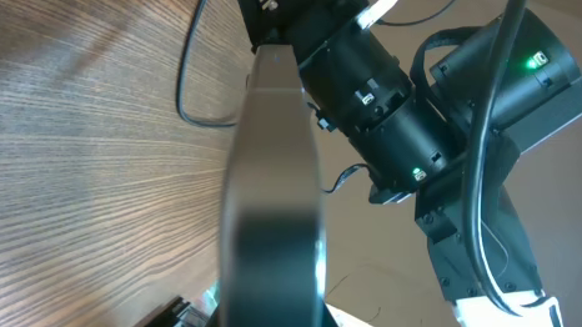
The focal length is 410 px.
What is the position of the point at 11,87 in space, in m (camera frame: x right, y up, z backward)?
(-0.119, 0.032, -0.165)

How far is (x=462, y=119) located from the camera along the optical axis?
241 millimetres

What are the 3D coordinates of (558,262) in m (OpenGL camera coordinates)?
(0.542, -0.201, -0.841)

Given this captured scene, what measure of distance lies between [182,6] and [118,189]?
0.134m

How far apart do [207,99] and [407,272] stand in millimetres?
704

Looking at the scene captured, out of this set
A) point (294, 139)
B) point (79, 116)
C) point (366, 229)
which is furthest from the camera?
point (366, 229)

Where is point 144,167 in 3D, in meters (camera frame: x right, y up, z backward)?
(-0.114, -0.003, -0.309)

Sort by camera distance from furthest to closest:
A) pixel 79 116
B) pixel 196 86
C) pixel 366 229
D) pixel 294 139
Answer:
pixel 366 229
pixel 196 86
pixel 79 116
pixel 294 139

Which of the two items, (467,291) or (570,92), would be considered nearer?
(570,92)

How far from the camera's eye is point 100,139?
0.787 feet

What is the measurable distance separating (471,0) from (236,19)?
0.685m

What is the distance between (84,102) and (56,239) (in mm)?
92

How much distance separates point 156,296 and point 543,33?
18.25 inches

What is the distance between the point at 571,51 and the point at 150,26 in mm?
861

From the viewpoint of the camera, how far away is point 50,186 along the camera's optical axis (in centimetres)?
21.7

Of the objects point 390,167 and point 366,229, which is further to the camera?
point 366,229

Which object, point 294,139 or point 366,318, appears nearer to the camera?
point 294,139

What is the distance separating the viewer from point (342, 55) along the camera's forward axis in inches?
9.33

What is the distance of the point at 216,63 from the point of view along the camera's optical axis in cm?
34.3

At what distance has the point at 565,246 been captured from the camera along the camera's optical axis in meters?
0.836

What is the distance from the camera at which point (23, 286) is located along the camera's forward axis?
0.766 feet

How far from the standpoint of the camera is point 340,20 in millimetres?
231

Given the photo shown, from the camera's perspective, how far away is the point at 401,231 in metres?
0.901
